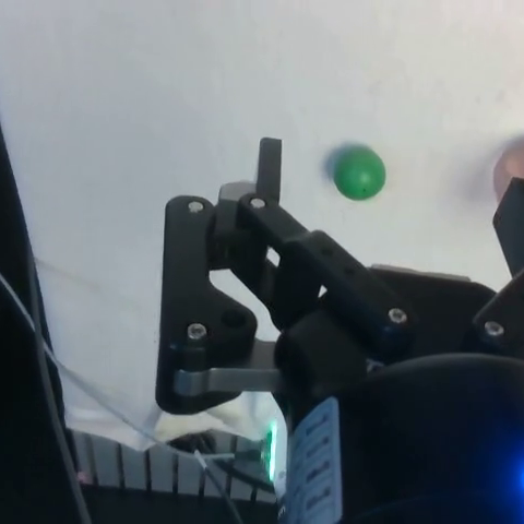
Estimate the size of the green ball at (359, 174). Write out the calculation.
Real size ~ 4.4 cm
Edges: (359, 146), (359, 200)
Apparent size = 200 - 146 = 54 px
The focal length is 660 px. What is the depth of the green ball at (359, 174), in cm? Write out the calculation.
Depth = focal length * real size / apparent size = 660 * 4.4 / 54 = 53.8 cm
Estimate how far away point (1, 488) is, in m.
1.00
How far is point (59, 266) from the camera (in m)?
0.68
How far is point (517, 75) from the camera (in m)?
0.51
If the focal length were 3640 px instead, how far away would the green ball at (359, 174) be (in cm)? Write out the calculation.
Depth = focal length * real size / apparent size = 3640 * 4.4 / 54 = 296.6 cm
